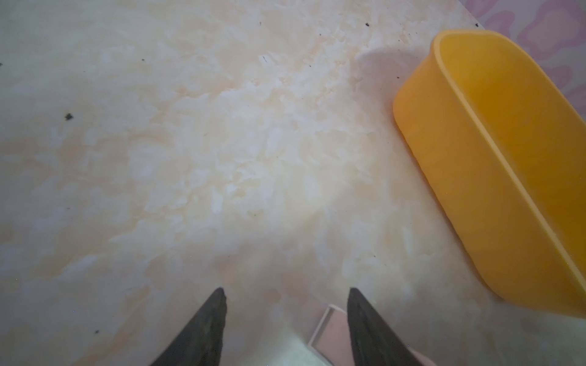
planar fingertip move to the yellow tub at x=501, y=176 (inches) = right 6, then up 1
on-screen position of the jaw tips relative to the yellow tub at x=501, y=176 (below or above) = below
